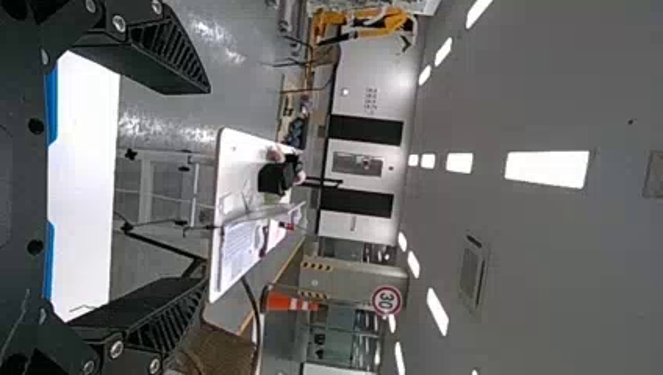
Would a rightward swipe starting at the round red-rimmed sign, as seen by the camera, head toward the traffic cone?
No
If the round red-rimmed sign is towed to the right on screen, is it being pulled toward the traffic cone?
No
